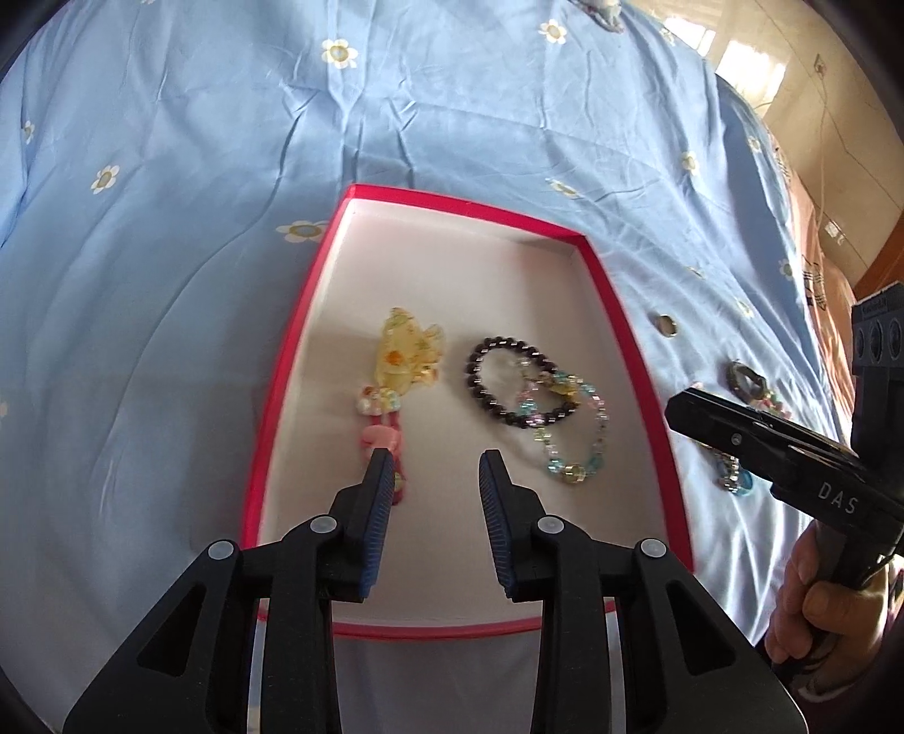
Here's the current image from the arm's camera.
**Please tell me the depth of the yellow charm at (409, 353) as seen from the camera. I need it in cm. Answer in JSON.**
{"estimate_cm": 17.2}

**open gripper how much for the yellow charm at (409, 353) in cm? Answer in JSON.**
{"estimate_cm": 3.0}

